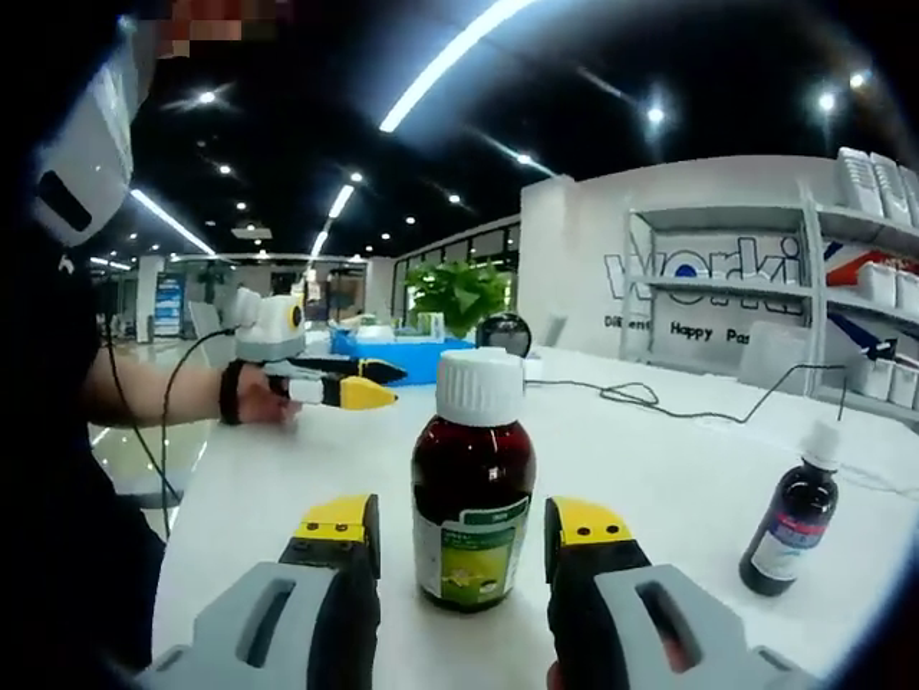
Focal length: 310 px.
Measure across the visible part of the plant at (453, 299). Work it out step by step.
Real size ≈ 25.9 cm
Endpoints: (415, 299), (504, 299)
Size in the image = 504 - 415 = 89 px
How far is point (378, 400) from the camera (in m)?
0.249
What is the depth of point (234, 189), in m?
2.947
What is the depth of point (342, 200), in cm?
384.8
